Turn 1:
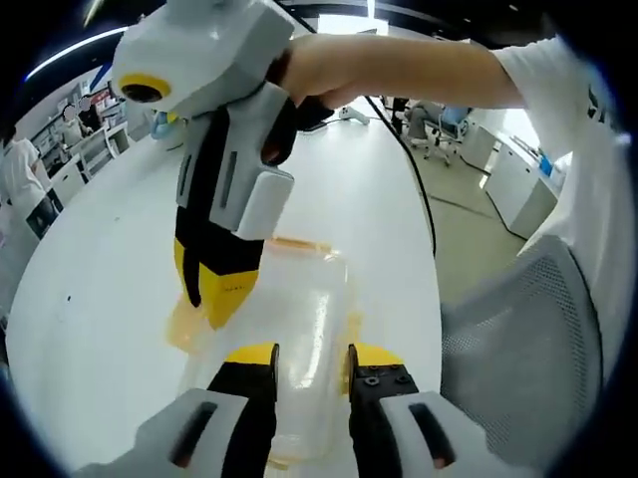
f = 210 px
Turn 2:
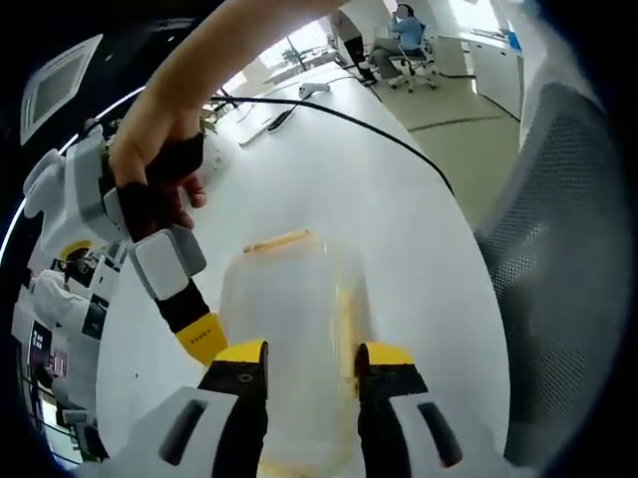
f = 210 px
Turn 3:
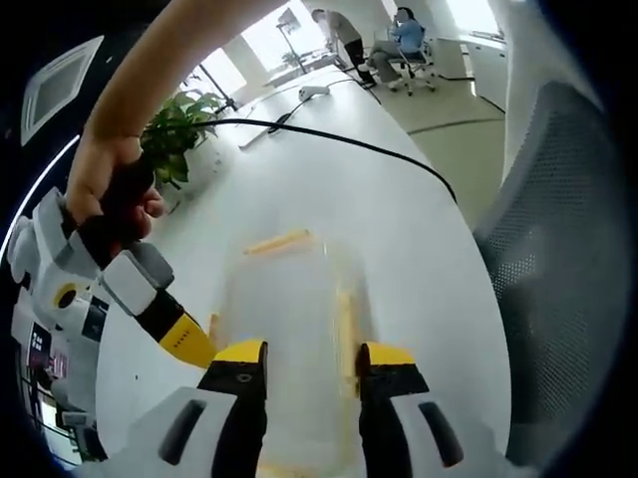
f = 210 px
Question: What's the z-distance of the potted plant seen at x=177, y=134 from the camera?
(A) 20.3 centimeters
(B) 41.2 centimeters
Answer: (B)

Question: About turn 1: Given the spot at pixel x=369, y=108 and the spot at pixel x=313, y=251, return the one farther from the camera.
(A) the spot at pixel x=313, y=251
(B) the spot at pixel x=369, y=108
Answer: (B)

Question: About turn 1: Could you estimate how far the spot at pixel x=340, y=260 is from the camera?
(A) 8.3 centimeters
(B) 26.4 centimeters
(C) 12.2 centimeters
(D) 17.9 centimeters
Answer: (B)

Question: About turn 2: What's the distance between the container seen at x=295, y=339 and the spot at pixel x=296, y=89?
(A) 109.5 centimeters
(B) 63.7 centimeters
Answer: (A)

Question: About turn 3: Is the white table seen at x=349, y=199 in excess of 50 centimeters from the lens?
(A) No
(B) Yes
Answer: (A)

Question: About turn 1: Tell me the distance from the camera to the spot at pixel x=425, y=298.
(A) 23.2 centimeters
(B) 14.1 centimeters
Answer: (A)

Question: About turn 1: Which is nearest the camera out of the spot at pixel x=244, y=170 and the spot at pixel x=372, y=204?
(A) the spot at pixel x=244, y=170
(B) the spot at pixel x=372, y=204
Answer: (A)

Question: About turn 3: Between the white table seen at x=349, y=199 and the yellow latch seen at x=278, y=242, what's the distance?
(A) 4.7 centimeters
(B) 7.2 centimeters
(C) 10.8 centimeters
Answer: (C)

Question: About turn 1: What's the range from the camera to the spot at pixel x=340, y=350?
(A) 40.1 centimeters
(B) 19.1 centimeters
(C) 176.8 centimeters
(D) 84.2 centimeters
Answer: (B)

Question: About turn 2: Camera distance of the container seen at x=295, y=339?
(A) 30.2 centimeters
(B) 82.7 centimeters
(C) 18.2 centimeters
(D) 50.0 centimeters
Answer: (C)

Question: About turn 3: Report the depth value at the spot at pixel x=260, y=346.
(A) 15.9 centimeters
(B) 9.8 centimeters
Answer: (B)

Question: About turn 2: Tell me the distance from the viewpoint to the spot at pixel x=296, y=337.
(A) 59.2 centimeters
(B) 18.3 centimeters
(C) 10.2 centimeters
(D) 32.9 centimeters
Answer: (B)

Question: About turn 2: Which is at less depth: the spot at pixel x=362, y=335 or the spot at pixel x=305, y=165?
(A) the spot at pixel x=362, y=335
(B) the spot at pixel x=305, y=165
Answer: (A)

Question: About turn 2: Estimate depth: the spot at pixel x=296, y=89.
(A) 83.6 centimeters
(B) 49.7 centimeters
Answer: (A)

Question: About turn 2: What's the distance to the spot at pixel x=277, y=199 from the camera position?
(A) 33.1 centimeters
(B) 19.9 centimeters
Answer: (A)

